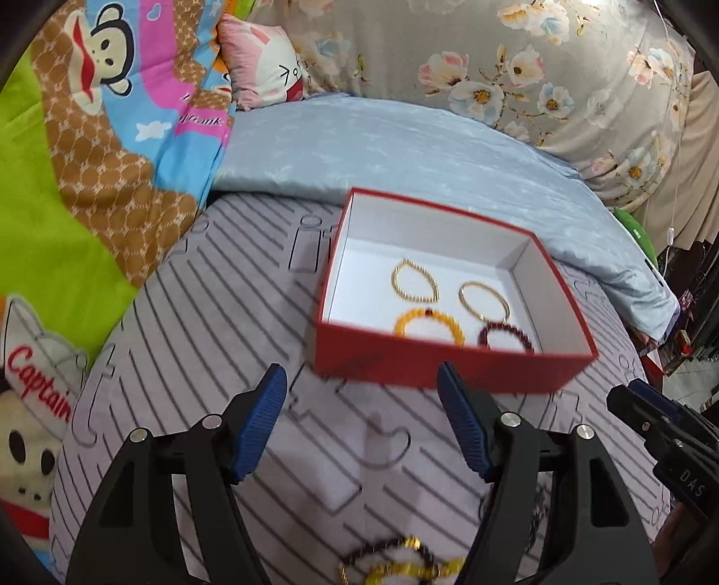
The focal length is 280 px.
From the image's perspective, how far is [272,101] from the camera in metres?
0.68

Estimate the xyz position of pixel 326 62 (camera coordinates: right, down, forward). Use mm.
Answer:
(-126, -863, 770)

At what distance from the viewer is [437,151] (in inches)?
21.30

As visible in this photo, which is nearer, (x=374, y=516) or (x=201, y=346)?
(x=374, y=516)

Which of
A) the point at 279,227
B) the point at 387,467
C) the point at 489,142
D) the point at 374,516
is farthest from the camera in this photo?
the point at 489,142

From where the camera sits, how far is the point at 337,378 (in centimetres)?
19.6

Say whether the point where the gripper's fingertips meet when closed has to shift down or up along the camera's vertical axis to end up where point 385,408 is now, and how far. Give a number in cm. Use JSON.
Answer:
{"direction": "down", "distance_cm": 4.9}

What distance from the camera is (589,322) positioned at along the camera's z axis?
28.2 centimetres

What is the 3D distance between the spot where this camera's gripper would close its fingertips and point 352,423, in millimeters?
70

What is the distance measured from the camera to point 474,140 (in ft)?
2.47

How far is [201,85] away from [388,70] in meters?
0.69

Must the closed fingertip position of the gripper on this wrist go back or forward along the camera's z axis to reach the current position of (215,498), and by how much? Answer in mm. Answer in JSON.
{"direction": "back", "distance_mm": 87}

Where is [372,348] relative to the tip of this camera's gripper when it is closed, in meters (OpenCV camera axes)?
(0.008, -0.002, 0.030)

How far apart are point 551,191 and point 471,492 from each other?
29.55 inches

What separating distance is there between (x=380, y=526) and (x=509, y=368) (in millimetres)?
137

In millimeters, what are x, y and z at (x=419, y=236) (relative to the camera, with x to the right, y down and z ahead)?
(68, -64, 309)

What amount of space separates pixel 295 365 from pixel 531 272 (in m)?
0.28

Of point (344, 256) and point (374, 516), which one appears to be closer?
point (374, 516)

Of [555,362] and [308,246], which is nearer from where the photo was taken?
[555,362]

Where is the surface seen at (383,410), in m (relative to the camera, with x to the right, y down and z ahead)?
(0.016, 0.084, 0.184)

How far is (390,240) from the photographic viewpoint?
316 mm

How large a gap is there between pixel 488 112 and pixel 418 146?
2.104 feet

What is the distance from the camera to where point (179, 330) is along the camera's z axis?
19.5cm

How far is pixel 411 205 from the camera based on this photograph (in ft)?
0.93

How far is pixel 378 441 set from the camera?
0.549 feet

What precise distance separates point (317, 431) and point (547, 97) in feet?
4.17

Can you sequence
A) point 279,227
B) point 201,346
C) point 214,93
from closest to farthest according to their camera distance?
point 201,346
point 279,227
point 214,93
